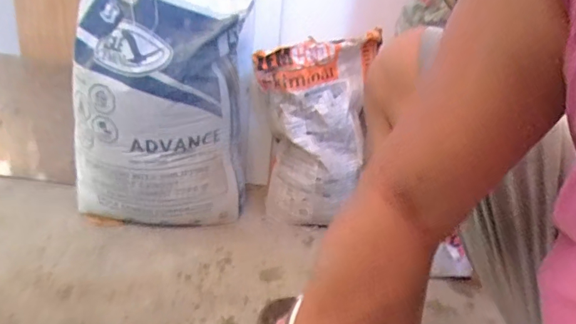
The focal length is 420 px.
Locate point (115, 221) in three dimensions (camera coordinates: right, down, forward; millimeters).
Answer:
(-382, 131, 925)

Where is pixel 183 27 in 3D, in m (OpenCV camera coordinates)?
(-0.198, -0.256, 0.793)

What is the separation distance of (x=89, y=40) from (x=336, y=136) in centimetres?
52.2

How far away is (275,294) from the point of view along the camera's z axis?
78.7 centimetres

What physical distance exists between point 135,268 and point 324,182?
0.41 m

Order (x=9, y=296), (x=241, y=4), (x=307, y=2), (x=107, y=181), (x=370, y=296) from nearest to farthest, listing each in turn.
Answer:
(x=370, y=296), (x=9, y=296), (x=107, y=181), (x=307, y=2), (x=241, y=4)

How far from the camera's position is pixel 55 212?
960mm

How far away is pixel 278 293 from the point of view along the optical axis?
0.79 m

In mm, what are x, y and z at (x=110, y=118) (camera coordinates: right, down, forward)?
(-331, -81, 780)

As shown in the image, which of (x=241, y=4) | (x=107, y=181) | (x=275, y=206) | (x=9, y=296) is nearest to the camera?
(x=9, y=296)

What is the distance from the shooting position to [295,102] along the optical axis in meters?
0.82

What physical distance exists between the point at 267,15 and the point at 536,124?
100.3 cm

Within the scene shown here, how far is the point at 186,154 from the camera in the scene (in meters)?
0.84

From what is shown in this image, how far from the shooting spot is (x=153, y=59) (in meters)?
0.75

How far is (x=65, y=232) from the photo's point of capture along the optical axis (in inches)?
35.62

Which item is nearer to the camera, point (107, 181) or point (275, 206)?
point (107, 181)

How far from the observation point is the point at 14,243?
0.88 meters

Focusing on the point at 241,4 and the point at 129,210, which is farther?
the point at 241,4

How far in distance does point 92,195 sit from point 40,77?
1.507 feet

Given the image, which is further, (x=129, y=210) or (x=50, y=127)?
(x=50, y=127)

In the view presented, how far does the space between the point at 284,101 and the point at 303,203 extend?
242 millimetres

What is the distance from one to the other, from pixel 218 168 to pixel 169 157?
11.5 centimetres

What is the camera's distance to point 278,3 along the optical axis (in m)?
1.15
